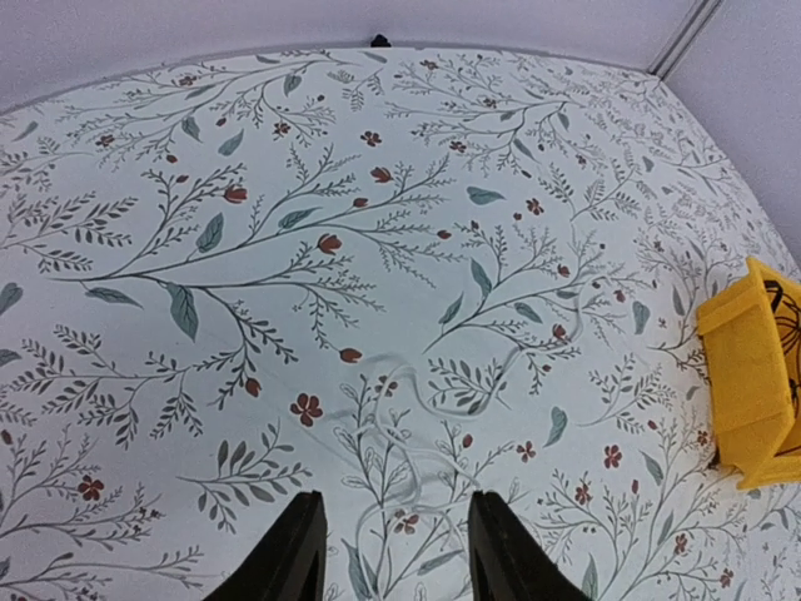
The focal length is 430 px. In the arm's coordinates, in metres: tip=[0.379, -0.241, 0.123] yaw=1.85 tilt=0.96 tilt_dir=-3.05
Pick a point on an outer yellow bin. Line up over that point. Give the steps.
Outer yellow bin: pixel (757, 431)
Going straight down, the gripper lands at: (337, 507)
Gap right in the image: about 0.292 m
Gap up in the image: about 0.019 m
Image right, in the arm's axes = (cos(yaw), sin(yaw)) = (cos(1.85), sin(1.85)) = (-0.276, 0.961)
Image up, in the arm's axes = (-sin(yaw), cos(yaw)) = (-0.961, -0.276)
Move = gap right * image right + gap up * image up = 0.292 * (-0.276, 0.961) + 0.019 * (-0.961, -0.276) = (-0.099, 0.275) m
Target = tip + move = (0.379, -0.241) + (-0.099, 0.275) = (0.280, 0.034) m
Distance to move = sqrt((-0.099)^2 + 0.275^2) = 0.292 m
Already lined up (within 0.02 m)? 0.292 >= 0.02, so no
